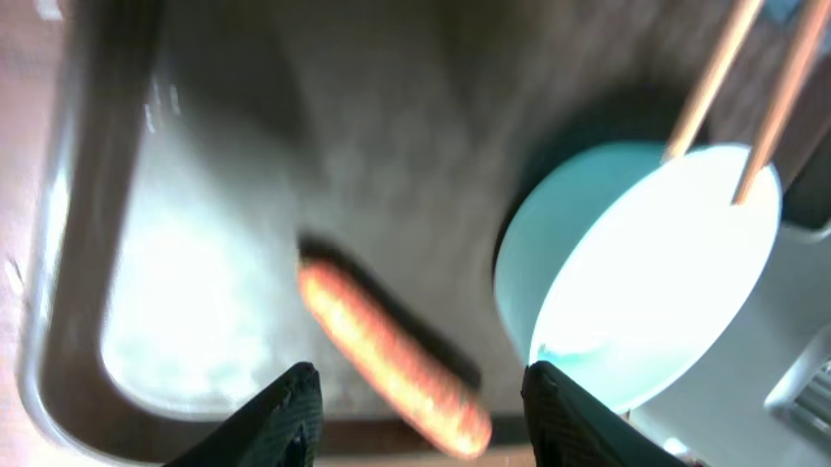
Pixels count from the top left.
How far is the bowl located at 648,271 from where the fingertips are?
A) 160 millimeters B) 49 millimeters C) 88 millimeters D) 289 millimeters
A)
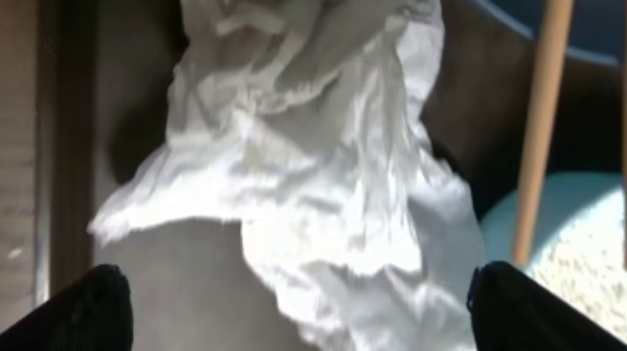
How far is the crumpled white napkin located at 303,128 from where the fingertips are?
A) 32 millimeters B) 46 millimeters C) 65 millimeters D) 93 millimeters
C)
